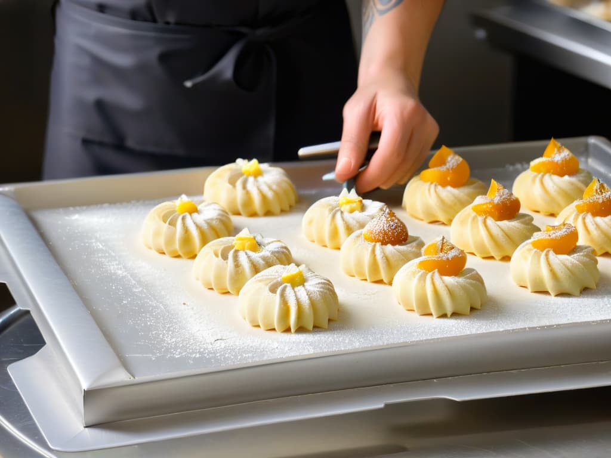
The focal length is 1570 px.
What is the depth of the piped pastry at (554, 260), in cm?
114.9
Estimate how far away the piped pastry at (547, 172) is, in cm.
128.1
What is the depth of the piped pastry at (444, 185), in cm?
127.7
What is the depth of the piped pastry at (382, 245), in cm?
118.0
